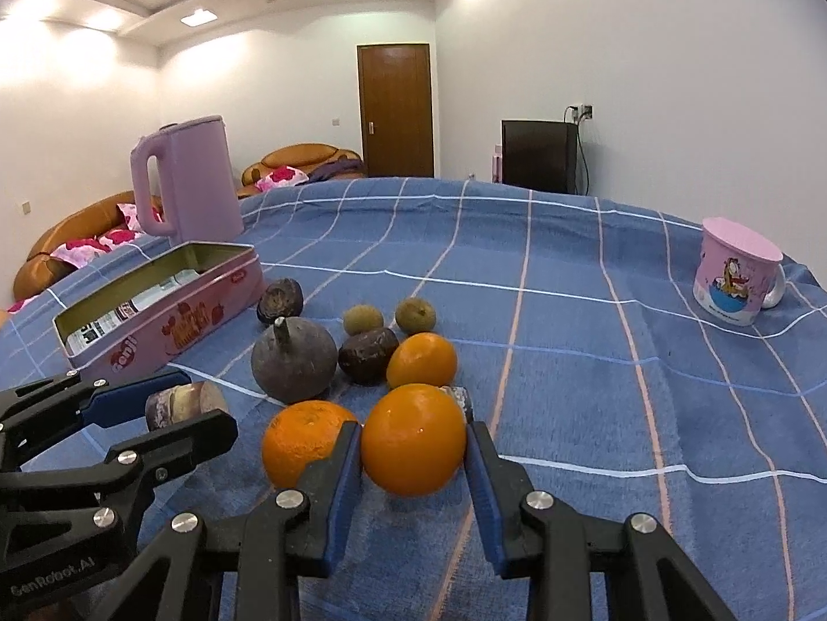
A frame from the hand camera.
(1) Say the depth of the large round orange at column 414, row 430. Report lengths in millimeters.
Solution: The camera is 107 millimeters from the large round orange at column 414, row 430.
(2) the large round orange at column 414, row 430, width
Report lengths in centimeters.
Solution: 3.3 centimeters wide.
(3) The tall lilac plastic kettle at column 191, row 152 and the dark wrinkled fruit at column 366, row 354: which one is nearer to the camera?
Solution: The dark wrinkled fruit, it seems.
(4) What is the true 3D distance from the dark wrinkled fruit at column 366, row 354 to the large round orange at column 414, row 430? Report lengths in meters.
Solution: 0.099 meters
